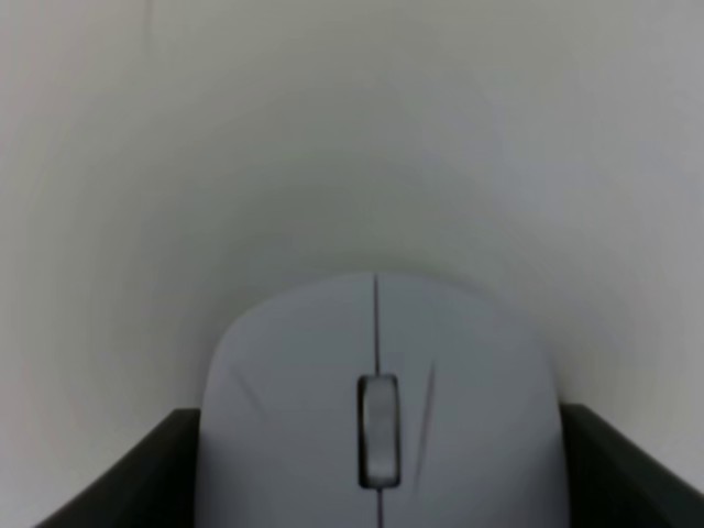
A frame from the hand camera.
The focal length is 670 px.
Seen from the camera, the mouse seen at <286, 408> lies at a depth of 0.097 m.
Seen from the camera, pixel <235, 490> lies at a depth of 0.096 m.
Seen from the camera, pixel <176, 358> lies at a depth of 0.120 m.
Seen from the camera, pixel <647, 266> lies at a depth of 0.109 m.
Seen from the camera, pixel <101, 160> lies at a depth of 0.109 m.
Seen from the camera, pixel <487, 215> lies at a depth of 0.108 m.
